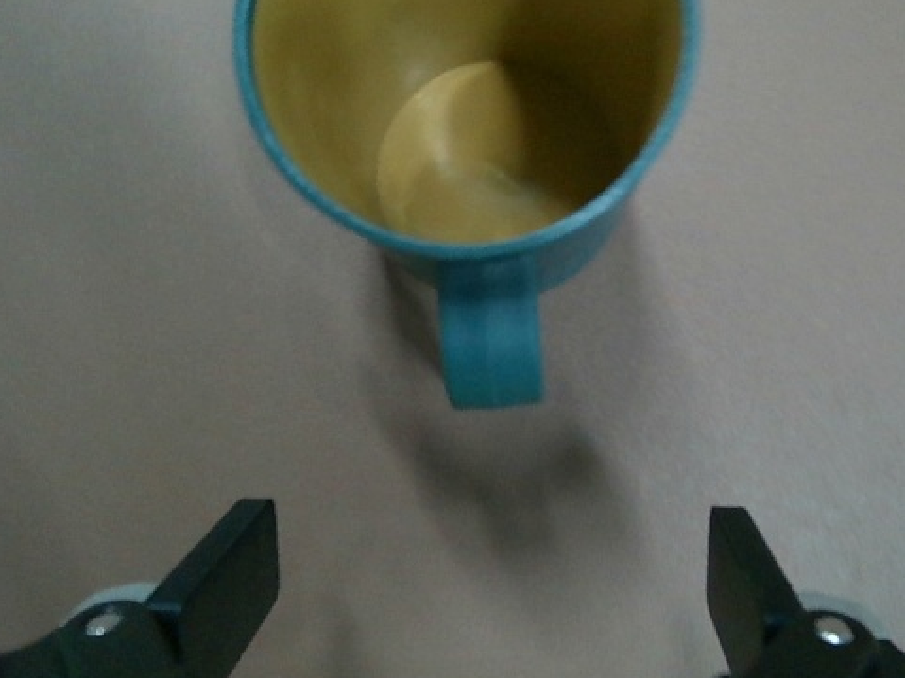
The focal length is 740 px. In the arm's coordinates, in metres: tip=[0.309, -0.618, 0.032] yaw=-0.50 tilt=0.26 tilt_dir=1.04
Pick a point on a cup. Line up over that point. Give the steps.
Cup: pixel (465, 33)
Where the gripper would land: (503, 516)
Gap right in the image: about -0.008 m
Gap up in the image: about 0.134 m
Image right, in the arm's axes = (cos(yaw), sin(yaw)) = (cos(-0.50), sin(-0.50)) = (0.878, -0.479)
Image up, in the arm's axes = (-sin(yaw), cos(yaw)) = (0.479, 0.878)
Move = gap right * image right + gap up * image up = -0.008 * (0.878, -0.479) + 0.134 * (0.479, 0.878) = (0.057, 0.121) m
Target = tip + move = (0.309, -0.618) + (0.057, 0.121) = (0.366, -0.497) m
Length of the move = sqrt(0.057^2 + 0.121^2) = 0.134 m
Lined up to begin with (within 0.02 m)? 0.134 >= 0.02, so no
